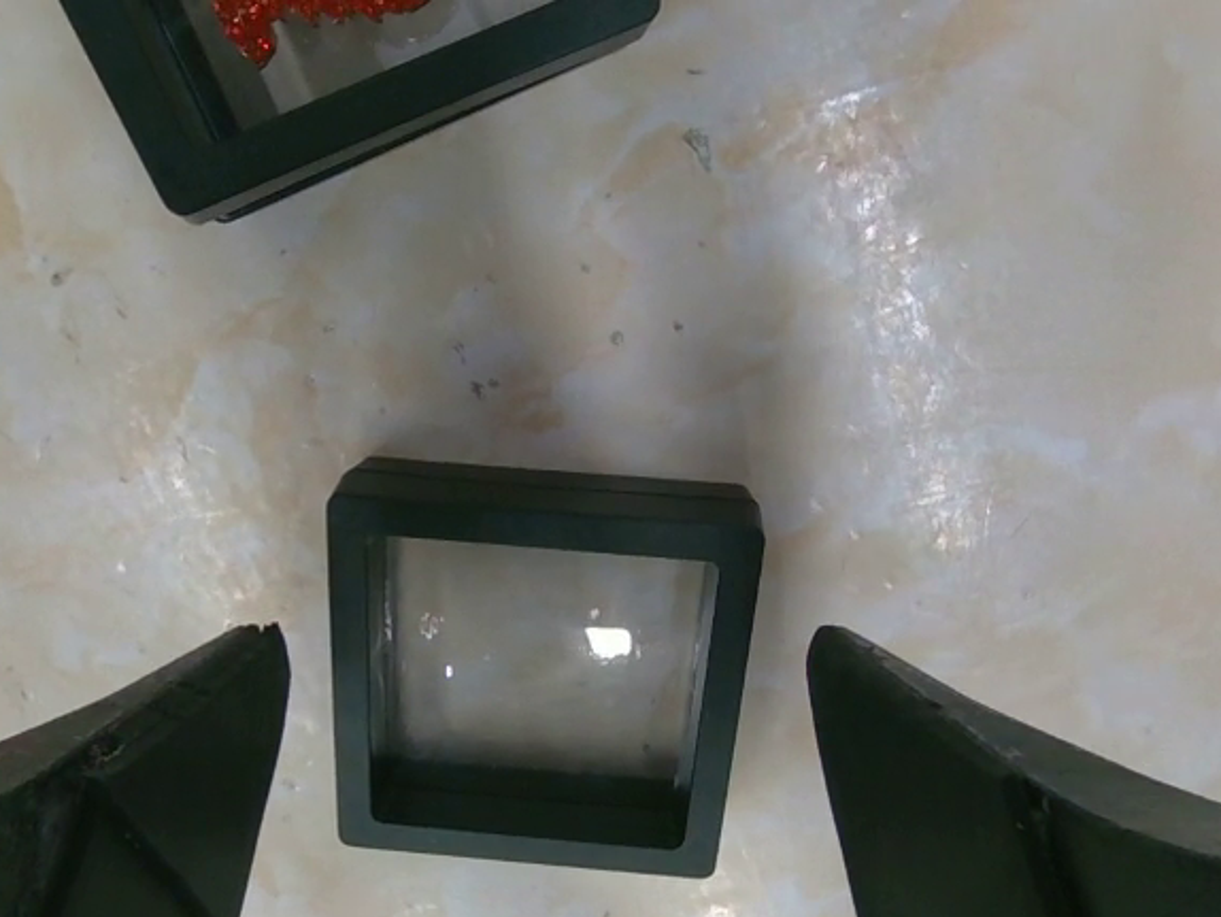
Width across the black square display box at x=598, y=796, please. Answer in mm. I'd put it at 69 millimeters.
